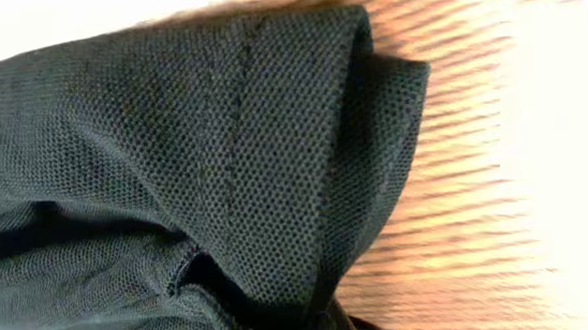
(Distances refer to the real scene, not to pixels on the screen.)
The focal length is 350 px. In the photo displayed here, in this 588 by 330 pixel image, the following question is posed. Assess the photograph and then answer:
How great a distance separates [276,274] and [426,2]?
56 millimetres

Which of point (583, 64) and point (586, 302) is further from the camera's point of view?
point (586, 302)

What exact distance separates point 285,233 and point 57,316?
0.100 m

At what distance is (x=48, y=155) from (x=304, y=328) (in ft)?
0.237

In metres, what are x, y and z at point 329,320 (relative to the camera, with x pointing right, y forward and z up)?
(0.007, 0.065, -0.029)

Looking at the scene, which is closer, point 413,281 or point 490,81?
point 490,81

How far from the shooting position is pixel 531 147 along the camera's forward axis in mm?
64

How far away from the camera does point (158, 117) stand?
0.233 feet

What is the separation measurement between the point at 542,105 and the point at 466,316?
0.184ft

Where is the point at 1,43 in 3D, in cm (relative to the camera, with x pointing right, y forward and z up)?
(-7.1, 8.3, 3.0)

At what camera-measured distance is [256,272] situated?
0.070 meters

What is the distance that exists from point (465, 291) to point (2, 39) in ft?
0.419

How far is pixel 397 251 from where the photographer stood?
84 millimetres

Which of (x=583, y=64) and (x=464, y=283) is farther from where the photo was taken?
(x=464, y=283)

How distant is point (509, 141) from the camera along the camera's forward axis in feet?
0.213

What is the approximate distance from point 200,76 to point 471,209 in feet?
0.205

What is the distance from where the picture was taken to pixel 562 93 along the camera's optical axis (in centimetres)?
5.9

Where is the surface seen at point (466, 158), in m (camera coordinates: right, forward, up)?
(0.034, 0.069, 0.001)

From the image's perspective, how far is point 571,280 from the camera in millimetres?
76

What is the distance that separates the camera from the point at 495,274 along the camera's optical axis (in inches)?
3.16

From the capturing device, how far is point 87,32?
7.6 centimetres
